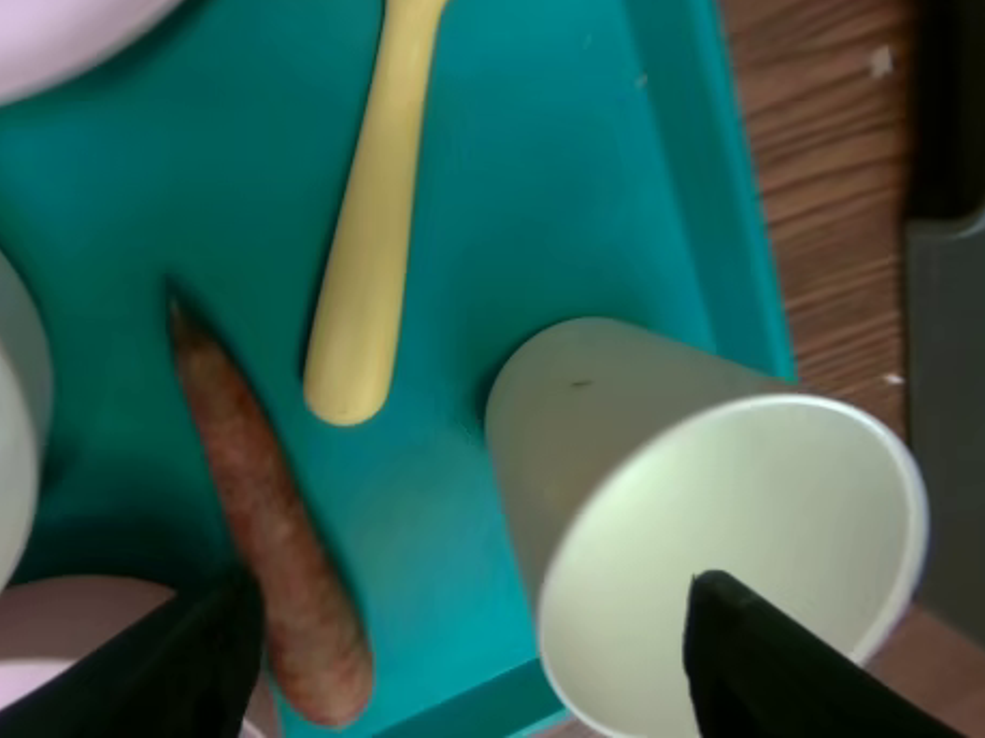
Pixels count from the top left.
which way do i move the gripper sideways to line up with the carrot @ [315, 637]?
left

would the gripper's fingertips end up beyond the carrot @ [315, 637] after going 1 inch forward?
no

